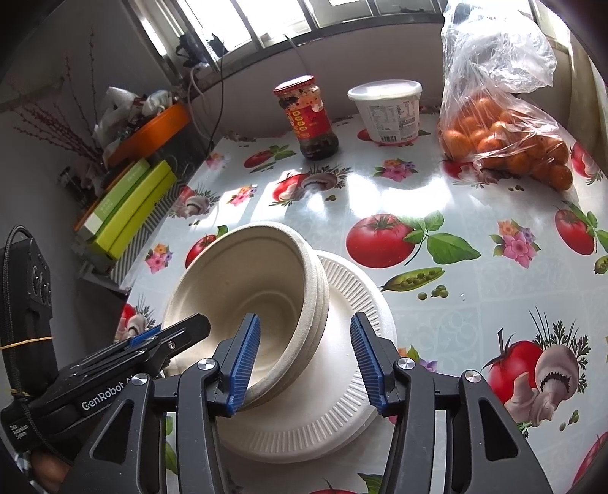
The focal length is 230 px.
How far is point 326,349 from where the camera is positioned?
0.160m

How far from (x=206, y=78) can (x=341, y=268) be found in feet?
2.111

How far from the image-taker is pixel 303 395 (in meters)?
0.142

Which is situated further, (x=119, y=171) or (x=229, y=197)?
(x=119, y=171)

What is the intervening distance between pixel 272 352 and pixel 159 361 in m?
0.078

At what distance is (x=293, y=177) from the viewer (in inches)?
13.84

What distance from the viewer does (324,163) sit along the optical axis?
347 mm

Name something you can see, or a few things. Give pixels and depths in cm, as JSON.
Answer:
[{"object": "white lidded tub", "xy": [386, 110], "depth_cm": 26.8}, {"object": "red-labelled sauce jar", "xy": [308, 118], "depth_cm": 30.3}]

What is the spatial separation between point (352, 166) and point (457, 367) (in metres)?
0.283

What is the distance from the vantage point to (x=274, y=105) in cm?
48.8

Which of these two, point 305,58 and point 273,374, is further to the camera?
point 305,58

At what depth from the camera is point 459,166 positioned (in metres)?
0.239

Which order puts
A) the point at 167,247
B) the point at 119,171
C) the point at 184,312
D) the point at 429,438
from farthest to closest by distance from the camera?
the point at 119,171
the point at 167,247
the point at 184,312
the point at 429,438

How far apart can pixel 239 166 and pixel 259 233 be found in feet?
1.224

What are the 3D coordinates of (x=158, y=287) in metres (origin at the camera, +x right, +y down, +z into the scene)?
(-0.231, 0.045, 0.320)

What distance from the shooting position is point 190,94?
0.491 meters

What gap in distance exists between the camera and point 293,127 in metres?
0.326

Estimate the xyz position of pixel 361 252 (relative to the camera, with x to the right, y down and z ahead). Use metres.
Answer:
(0.056, -0.006, 0.219)
